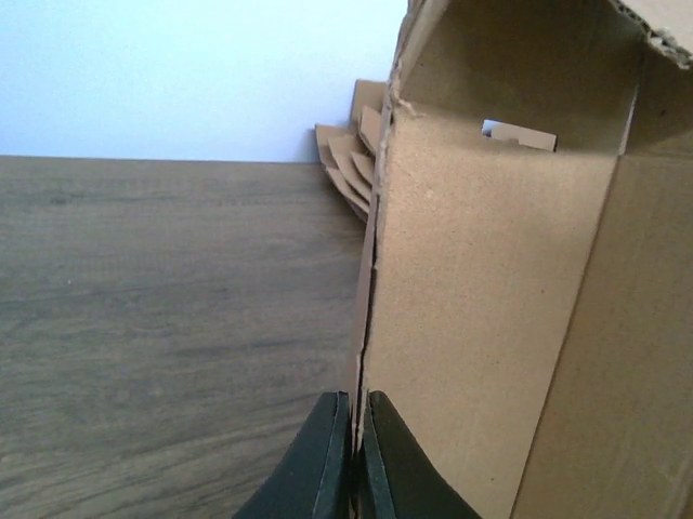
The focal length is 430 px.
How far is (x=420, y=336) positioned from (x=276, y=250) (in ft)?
0.942

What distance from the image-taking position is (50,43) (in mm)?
417

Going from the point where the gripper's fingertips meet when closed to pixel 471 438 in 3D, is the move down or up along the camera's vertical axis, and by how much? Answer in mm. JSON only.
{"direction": "down", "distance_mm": 31}

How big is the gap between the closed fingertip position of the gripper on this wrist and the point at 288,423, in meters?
0.189

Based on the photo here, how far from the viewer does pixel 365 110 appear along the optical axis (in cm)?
55.4

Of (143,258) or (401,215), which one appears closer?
(401,215)

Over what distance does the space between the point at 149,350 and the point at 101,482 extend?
0.089 metres

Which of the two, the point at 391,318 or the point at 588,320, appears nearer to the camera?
the point at 391,318

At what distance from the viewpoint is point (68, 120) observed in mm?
464

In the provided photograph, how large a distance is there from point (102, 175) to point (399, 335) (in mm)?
431

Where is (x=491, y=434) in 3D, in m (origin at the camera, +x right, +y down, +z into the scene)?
(0.054, 0.066, 0.162)

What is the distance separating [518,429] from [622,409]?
3.8cm

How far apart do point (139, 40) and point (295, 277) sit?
310mm

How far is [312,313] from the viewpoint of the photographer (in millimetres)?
349

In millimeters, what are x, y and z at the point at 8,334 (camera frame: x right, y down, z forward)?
(-222, 46, 272)

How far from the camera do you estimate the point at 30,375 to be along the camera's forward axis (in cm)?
25.3

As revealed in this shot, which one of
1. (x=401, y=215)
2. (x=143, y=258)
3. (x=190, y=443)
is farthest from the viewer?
(x=143, y=258)

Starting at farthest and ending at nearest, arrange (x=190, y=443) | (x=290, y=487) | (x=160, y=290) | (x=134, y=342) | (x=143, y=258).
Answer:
(x=143, y=258) > (x=160, y=290) > (x=134, y=342) > (x=190, y=443) > (x=290, y=487)

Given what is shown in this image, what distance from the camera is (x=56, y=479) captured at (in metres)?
0.214

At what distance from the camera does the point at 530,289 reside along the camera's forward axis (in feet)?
0.506

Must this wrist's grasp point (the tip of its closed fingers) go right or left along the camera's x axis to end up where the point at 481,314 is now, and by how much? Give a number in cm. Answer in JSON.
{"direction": "right", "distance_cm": 4.5}

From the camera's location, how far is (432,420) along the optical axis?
14.9 centimetres

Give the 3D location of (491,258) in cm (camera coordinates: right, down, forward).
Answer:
(4.8, -0.1, 14.5)

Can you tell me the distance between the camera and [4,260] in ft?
1.055

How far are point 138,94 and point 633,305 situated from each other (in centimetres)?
51.5

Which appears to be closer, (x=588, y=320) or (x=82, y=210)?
(x=588, y=320)

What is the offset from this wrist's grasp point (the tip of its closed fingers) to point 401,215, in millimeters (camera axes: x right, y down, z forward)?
(14, -49, 32)
